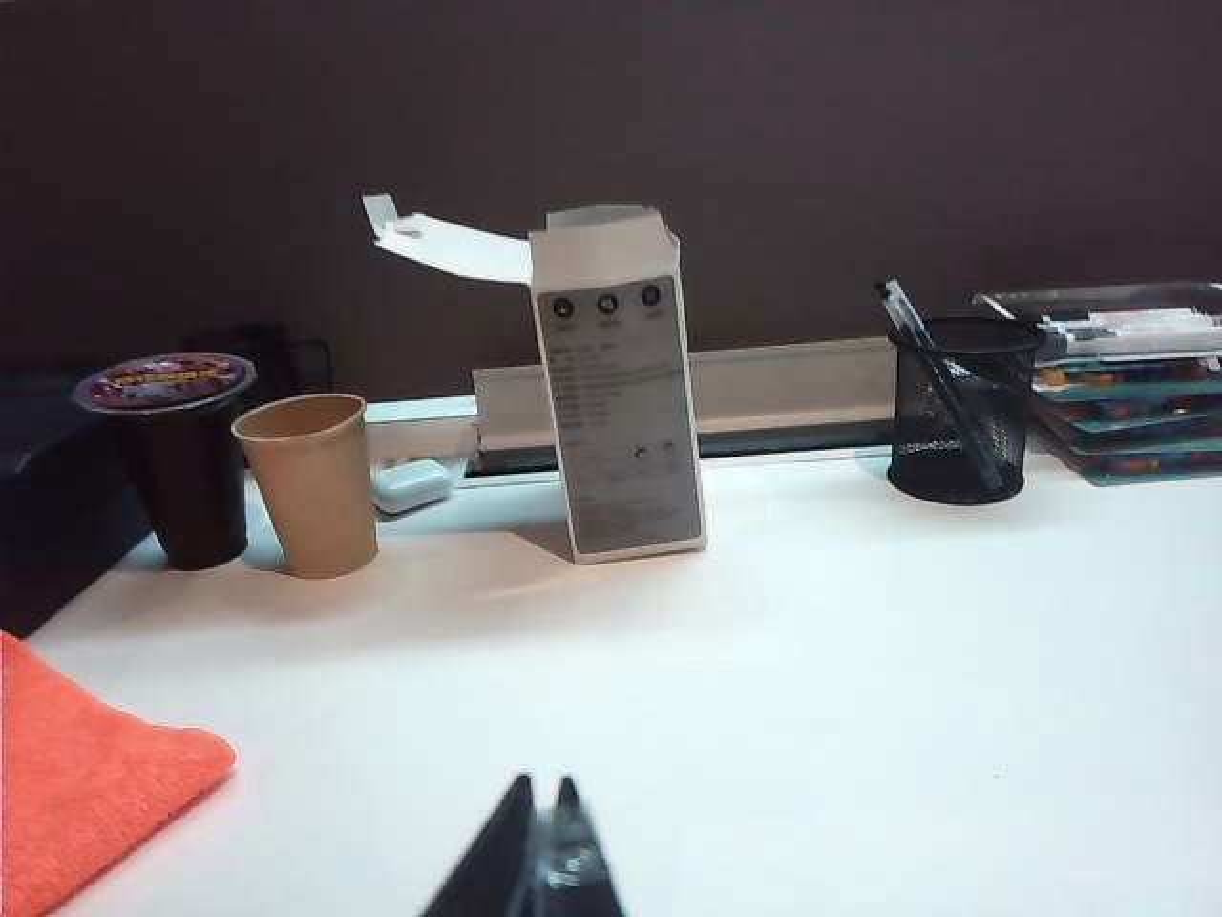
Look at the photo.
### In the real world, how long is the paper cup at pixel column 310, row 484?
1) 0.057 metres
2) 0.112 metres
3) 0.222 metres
2) 0.112 metres

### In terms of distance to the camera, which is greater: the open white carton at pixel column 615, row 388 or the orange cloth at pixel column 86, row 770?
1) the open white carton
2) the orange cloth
1) the open white carton

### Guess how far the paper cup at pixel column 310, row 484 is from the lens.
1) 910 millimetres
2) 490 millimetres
2) 490 millimetres

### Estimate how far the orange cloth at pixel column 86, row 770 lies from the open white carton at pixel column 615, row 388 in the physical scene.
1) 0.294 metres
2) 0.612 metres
1) 0.294 metres

